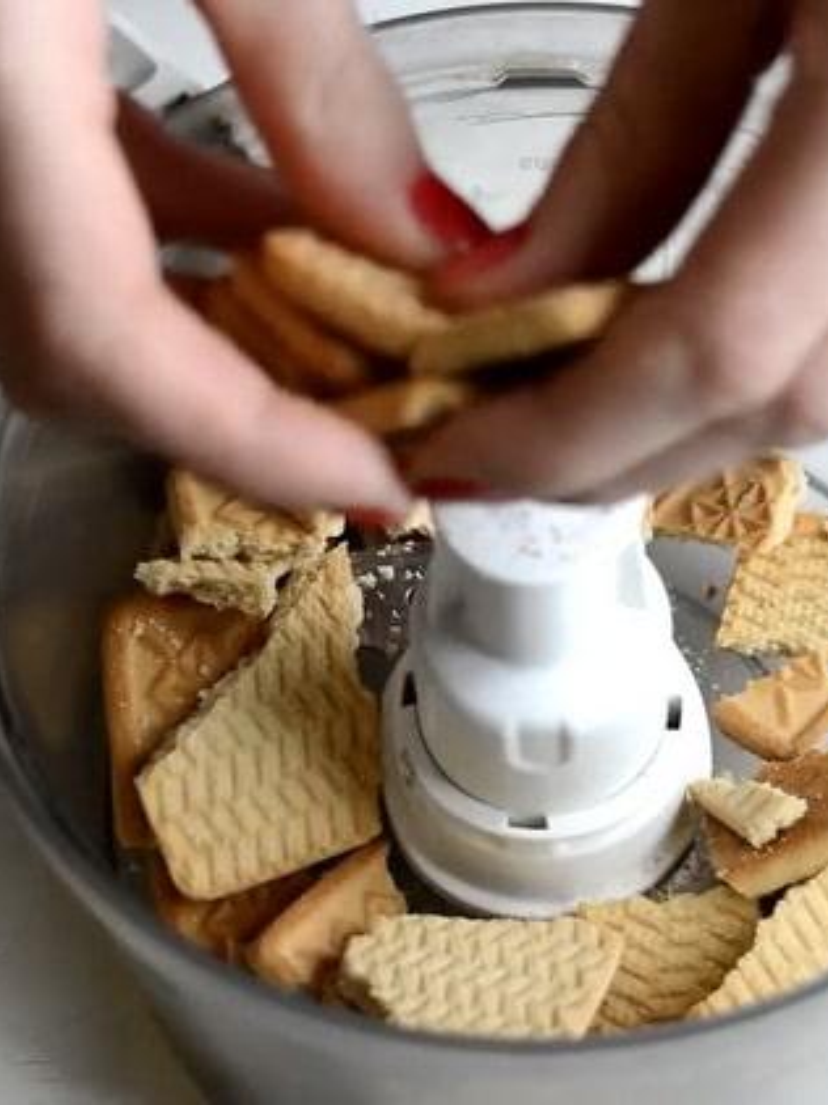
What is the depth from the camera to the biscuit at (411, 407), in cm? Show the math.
Edge pixels: (348, 421), (472, 387)
Real span parallel to the image plane: about 2.0 cm
Apparent span = sqrt((472 - 348)^2 + (421 - 387)^2) = 129 px
Focal length: about 2090 px
Depth = focal length * real span / apparent span = 2090 * 2.0 / 129 = 32.4 cm
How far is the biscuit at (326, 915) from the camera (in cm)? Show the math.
Edge pixels: (248, 964), (389, 847)
Real span parallel to the image plane: about 4.3 cm
Apparent span = sqrt((389 - 248)^2 + (964 - 847)^2) = 183 px
Depth = focal length * real span / apparent span = 2090 * 4.3 / 183 = 49.1 cm
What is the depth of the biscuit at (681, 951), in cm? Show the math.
Edge pixels: (599, 924), (757, 903)
Real span parallel to the image plane: about 3.8 cm
Apparent span = sqrt((757 - 599)^2 + (924 - 903)^2) = 159 px
Depth = focal length * real span / apparent span = 2090 * 3.8 / 159 = 49.9 cm
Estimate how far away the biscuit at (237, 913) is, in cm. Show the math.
Edge pixels: (148, 871), (319, 874)
Real span parallel to the image plane: about 4.1 cm
Apparent span = sqrt((319 - 148)^2 + (874 - 871)^2) = 171 px
Depth = focal length * real span / apparent span = 2090 * 4.1 / 171 = 50.1 cm
